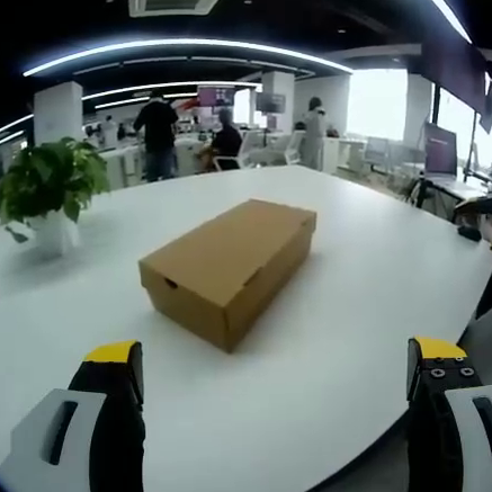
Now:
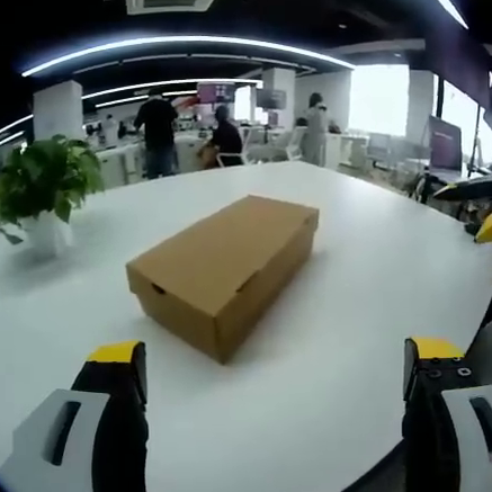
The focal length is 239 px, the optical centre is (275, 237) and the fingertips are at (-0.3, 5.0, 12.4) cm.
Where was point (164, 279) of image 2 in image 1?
[176, 274]
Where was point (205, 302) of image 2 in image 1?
[214, 294]
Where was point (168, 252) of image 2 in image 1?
[177, 251]
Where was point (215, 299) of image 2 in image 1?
[223, 291]
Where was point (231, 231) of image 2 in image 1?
[234, 232]
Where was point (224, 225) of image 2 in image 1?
[228, 227]
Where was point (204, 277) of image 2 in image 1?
[213, 272]
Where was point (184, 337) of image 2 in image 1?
[192, 329]
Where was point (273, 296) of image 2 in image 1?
[270, 296]
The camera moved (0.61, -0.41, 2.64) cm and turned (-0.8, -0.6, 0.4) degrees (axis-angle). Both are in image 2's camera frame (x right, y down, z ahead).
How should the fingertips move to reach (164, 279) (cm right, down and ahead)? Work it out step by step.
Same point in image 1: (176, 274)
Lens distortion: too large to triangulate
Depth by eye ≈ 24.3 cm
Right of the camera ≈ -12.3 cm
Down from the camera ≈ 4.7 cm
From the fingertips = (right, down, depth) − fingertips = (-12.3, 4.7, 24.3) − (-0.3, 5.0, 12.4) = (-12.0, -0.3, 11.9) cm
Would closing now pinch that exact spot? no
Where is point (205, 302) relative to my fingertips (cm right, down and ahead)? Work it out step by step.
Same point in image 1: (214, 294)
Lens distortion: too large to triangulate
Depth by eye ≈ 21.8 cm
Right of the camera ≈ -6.8 cm
Down from the camera ≈ 6.2 cm
From the fingertips = (right, down, depth) − fingertips = (-6.8, 6.2, 21.8) − (-0.3, 5.0, 12.4) = (-6.5, 1.2, 9.4) cm
Would closing now pinch that exact spot? no
